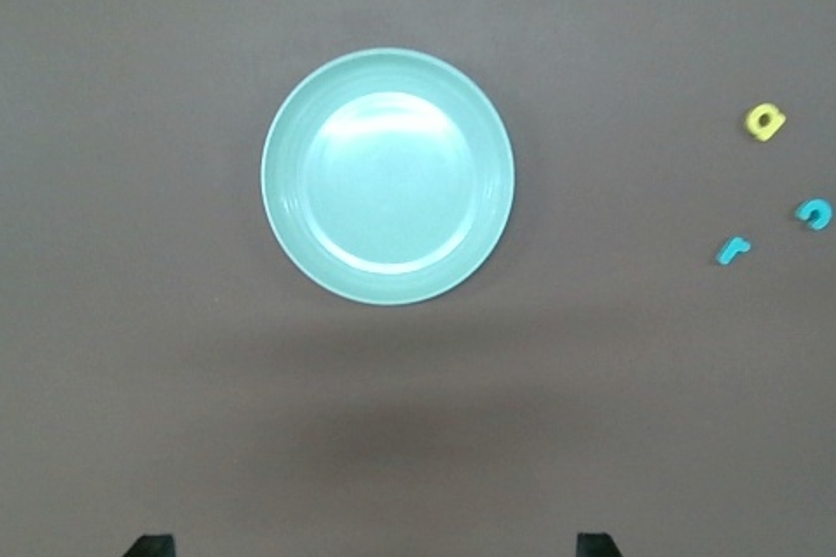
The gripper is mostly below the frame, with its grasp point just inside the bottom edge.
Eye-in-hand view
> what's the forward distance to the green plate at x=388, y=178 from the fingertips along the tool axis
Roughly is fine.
Around 0.39 meters.
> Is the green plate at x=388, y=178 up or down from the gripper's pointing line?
Up.
